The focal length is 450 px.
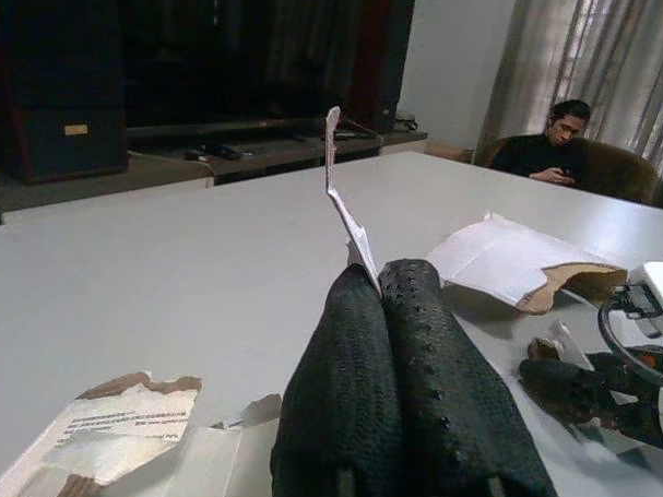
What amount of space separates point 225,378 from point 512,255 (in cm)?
29.4

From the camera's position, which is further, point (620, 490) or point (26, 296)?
point (26, 296)

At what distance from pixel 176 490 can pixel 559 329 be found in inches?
12.81

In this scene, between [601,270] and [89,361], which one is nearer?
[89,361]

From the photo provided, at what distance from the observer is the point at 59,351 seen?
13.01 inches

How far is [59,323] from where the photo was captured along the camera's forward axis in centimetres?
36.0

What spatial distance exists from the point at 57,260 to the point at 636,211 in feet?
3.372

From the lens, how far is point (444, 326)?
0.227 ft

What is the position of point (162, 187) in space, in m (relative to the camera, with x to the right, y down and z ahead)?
(-0.402, -0.144, 1.048)

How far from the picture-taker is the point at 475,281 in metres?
0.411

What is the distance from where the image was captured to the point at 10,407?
0.903 ft

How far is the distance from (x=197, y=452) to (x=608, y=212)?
920 mm

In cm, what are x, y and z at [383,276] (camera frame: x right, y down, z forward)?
(1.1, 0.6, 9.3)

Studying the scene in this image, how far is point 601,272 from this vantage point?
0.458 m

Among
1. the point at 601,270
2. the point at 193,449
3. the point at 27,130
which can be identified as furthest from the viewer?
the point at 27,130

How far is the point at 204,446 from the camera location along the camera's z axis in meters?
0.245

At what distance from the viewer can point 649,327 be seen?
299 millimetres
